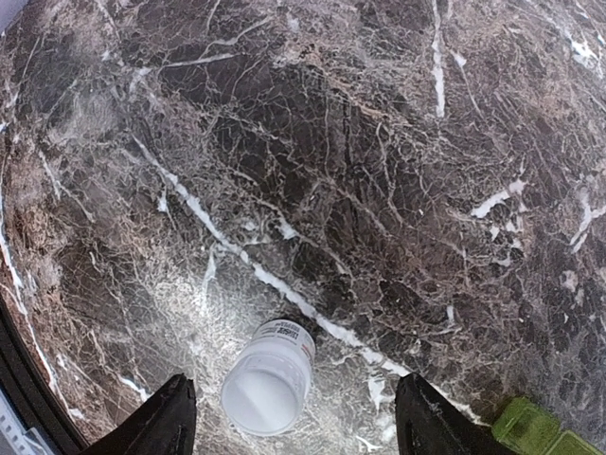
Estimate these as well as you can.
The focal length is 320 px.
Query: I need to know: is the spot at pixel x=342, y=236 over 8 inches from the camera?
Result: No
Query: Which is the more faraway one, the spot at pixel x=559, y=218 or the bottle at x=270, y=376? Tell me briefly.
Result: That would be the spot at pixel x=559, y=218.
Query: what depth is the container at x=536, y=431 at
In inches, please. Tell me briefly.
Result: Maybe 5.1 inches.
Query: Give an estimate of the distance between the bottle at x=270, y=376 and the container at x=536, y=431. In inches, please. Tell me briefly.
Result: Somewhere around 6.7 inches.
